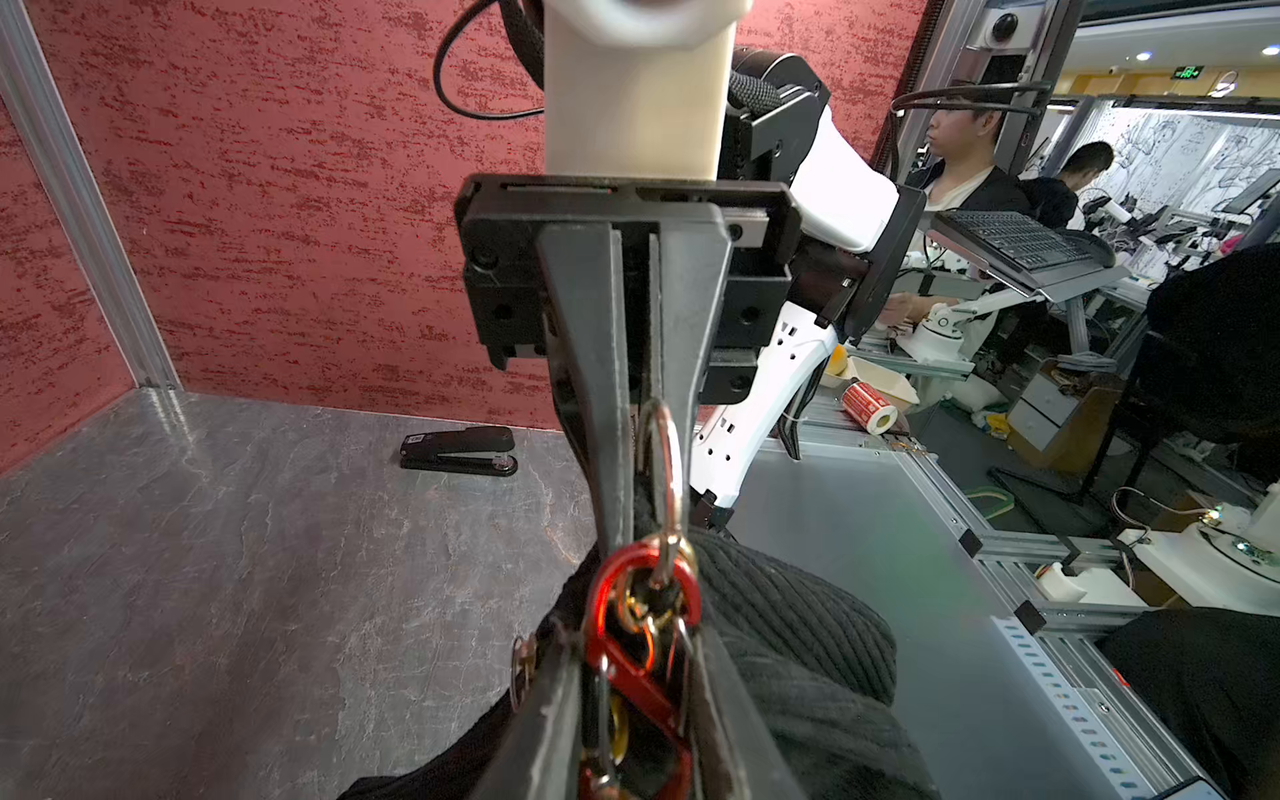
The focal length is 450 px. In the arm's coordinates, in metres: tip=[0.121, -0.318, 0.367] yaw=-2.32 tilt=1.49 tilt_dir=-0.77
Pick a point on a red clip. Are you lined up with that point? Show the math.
Red clip: pixel (635, 673)
Spot straight below the gripper: (635, 651)
Error right in the image ≈ -0.002 m
Error up in the image ≈ -0.010 m
Image right, in the arm's axes = (cos(yaw), sin(yaw)) = (cos(-2.32), sin(-2.32)) = (-0.681, -0.732)
Image up, in the arm's axes = (-sin(yaw), cos(yaw)) = (0.732, -0.681)
Move = error right · image right + error up · image up = -0.002 · (-0.681, -0.732) + (-0.010) · (0.732, -0.681) = (-0.006, 0.008) m
Goal = tip + move = (0.121, -0.318) + (-0.006, 0.008) = (0.115, -0.310) m
Length of the move = √((-0.006)² + 0.008²) = 0.010 m
Lined up (within 0.02 m)? 0.010 < 0.02, so yes
